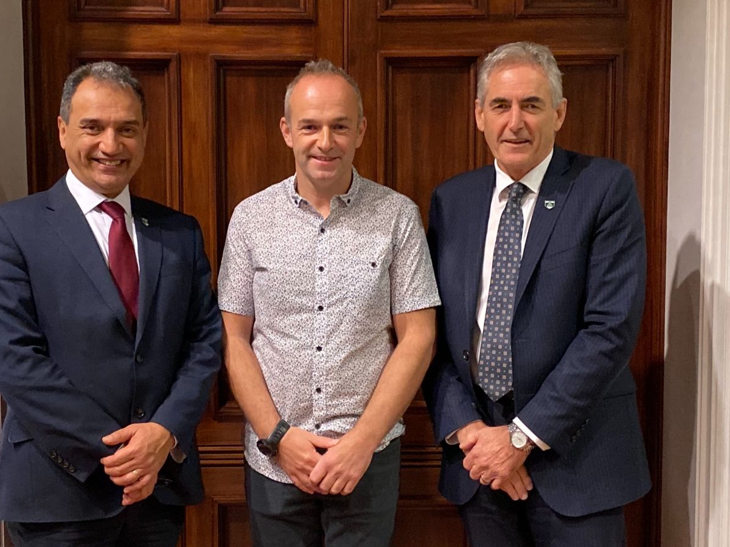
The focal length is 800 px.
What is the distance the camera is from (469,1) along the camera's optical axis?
2.43 m

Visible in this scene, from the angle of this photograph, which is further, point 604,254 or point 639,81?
point 639,81

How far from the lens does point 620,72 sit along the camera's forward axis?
2455mm

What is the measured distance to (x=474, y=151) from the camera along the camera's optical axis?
97.0 inches

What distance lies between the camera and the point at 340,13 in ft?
7.94

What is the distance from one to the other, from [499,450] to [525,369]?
0.66 feet

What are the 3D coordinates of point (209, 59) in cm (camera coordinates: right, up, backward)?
(-47, 65, -240)

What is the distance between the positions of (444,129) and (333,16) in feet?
1.58

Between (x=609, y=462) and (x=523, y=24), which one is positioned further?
(x=523, y=24)

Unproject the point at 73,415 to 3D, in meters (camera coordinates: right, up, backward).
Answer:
(-0.63, -0.31, -1.71)

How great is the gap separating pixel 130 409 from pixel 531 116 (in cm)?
116

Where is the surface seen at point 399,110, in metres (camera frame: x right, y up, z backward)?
(0.11, 0.50, -2.45)

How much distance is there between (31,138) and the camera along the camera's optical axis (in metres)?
2.38

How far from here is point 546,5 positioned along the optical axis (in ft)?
8.00

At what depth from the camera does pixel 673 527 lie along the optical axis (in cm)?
243

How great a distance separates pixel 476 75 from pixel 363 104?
1.17ft

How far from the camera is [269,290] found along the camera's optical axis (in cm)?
191

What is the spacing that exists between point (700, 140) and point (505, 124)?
2.27 ft

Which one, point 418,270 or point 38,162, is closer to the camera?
point 418,270

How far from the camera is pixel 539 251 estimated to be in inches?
74.3

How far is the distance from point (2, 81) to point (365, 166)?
107 centimetres
